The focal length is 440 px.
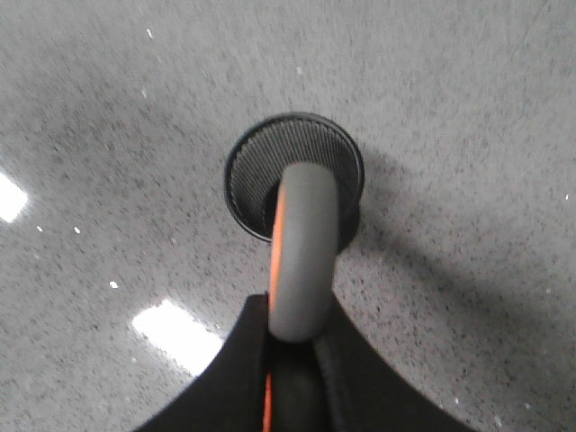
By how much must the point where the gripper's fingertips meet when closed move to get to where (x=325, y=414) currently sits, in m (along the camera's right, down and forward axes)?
(0.006, 0.010, -0.029)

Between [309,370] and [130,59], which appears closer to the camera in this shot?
[309,370]

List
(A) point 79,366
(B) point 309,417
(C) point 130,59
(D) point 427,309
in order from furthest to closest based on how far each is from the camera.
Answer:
(C) point 130,59
(A) point 79,366
(D) point 427,309
(B) point 309,417

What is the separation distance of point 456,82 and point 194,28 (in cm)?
25.3

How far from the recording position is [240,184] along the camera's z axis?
0.294 m

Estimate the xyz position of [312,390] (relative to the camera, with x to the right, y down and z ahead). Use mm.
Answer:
(4, 37, 90)

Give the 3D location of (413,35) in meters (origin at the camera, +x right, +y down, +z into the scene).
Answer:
(0.110, -0.154, 0.399)

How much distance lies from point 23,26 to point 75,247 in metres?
0.259

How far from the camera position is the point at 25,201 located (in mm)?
406

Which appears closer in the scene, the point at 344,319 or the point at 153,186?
the point at 344,319

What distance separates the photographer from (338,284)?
0.344 meters

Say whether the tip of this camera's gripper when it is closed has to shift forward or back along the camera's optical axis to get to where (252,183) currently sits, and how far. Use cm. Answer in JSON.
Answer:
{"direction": "forward", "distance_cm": 19.4}

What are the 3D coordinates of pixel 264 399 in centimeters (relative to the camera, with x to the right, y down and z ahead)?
(-0.5, 3.8, 8.8)

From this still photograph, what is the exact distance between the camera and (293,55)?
1.348ft

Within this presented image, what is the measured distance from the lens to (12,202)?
0.408 metres

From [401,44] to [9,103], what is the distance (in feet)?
1.258

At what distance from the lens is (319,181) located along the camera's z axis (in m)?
0.089

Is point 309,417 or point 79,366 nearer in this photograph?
point 309,417

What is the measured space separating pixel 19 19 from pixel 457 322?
523 millimetres

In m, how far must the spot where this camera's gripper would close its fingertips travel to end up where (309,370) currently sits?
0.025

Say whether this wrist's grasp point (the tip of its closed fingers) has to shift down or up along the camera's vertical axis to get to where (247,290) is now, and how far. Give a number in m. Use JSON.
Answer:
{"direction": "down", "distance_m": 0.035}

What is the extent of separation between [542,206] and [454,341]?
0.403 feet

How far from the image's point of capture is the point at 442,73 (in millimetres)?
383

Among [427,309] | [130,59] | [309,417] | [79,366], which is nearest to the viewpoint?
[309,417]

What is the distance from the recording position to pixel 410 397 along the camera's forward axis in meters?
0.069

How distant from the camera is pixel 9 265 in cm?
39.0

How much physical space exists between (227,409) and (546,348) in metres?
0.315
